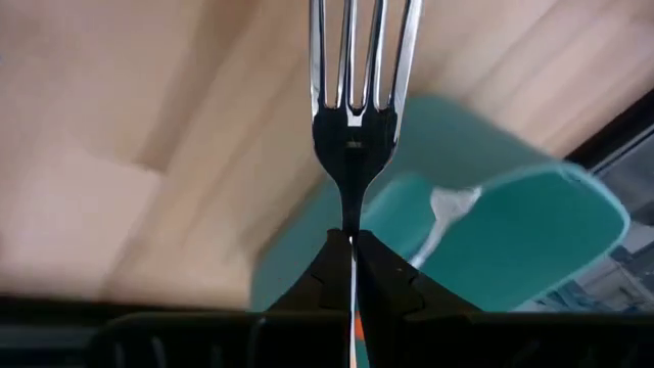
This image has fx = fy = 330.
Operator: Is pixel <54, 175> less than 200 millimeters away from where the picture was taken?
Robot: Yep.
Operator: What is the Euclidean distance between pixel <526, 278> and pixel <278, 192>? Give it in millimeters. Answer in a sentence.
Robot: They're about 162 millimeters apart.
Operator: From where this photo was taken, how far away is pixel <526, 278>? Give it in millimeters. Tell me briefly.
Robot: 205 millimeters.
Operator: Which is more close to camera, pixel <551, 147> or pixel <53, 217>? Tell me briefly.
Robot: Closer: pixel <53, 217>
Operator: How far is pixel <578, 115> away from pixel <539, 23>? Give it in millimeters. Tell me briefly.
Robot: About 96 millimeters, straight-line.
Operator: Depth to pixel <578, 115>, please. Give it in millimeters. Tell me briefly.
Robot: Somewhere near 223 millimeters.
